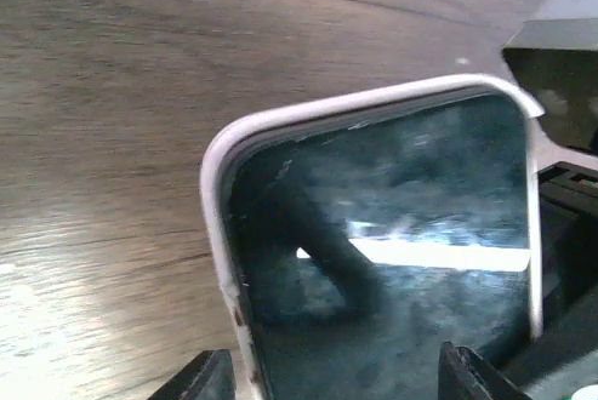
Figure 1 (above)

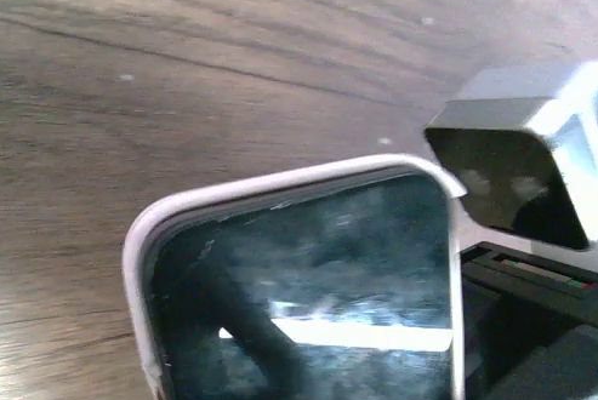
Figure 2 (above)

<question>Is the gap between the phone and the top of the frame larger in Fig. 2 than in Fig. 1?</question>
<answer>yes</answer>
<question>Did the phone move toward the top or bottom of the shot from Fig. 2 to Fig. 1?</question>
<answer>top</answer>
